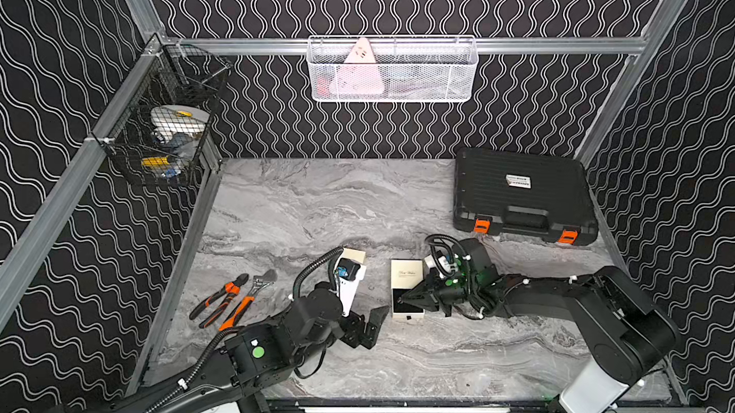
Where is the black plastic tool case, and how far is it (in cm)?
(495, 193), 106.5 cm
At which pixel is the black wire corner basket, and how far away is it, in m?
(157, 132), 0.846 m
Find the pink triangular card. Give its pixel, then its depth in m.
(361, 75), 0.878 m
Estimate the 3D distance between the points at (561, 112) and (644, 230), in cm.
39.3
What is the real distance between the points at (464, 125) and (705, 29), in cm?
57.2
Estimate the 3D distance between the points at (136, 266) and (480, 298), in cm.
75.9
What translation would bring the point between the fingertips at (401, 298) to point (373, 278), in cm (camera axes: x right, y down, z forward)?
-6.5, -2.7, 9.4
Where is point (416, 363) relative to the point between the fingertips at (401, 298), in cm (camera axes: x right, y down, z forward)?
3.2, 13.5, -3.3
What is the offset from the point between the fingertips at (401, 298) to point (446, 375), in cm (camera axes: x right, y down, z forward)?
9.5, 15.3, -5.0
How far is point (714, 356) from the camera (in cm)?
75.5
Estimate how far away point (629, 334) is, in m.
0.484
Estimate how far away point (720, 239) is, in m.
0.739
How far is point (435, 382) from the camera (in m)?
0.821
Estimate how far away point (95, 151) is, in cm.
70.4
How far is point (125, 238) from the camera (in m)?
0.841
